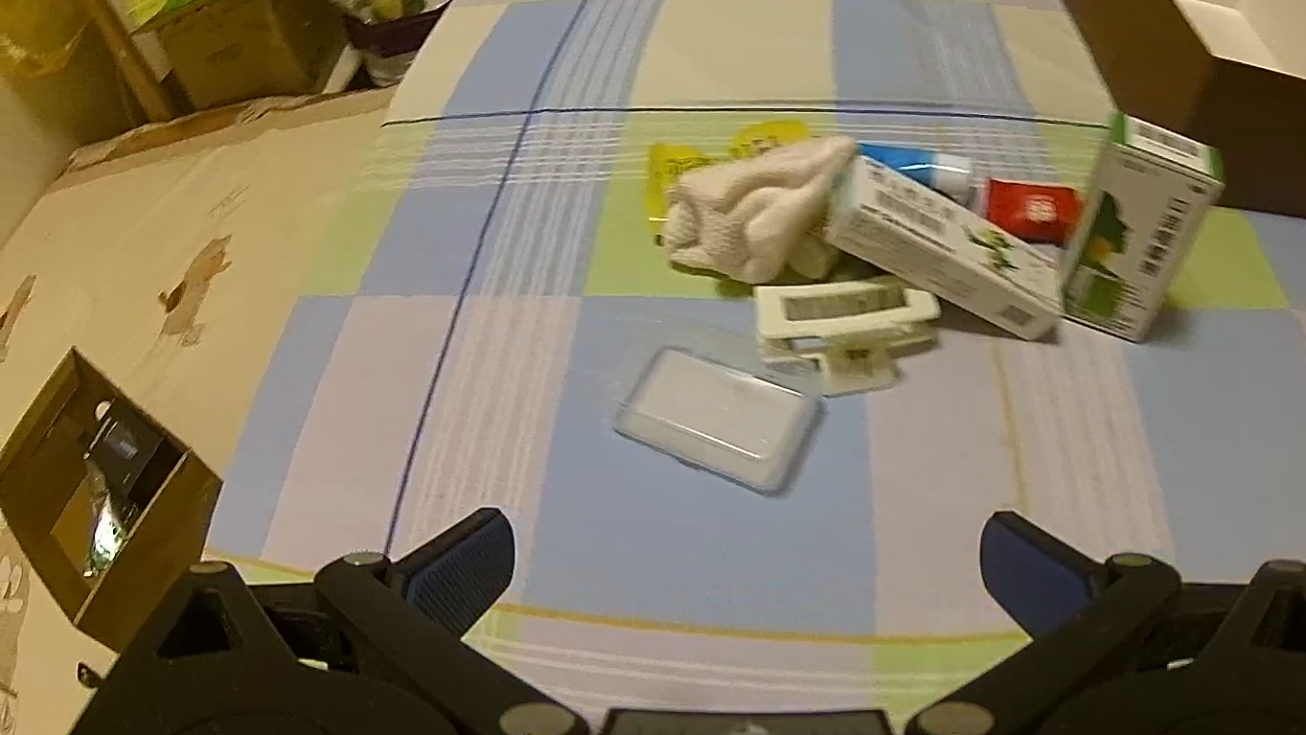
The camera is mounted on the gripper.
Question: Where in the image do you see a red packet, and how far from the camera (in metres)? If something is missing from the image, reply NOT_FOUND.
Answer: (1031, 207), 0.391 metres

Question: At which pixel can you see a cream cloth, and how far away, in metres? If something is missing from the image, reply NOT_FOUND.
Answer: (758, 202), 0.338 metres

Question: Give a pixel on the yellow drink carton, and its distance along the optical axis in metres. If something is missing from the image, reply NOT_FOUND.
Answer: NOT_FOUND

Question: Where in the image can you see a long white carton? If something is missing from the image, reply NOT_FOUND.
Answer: (945, 250)

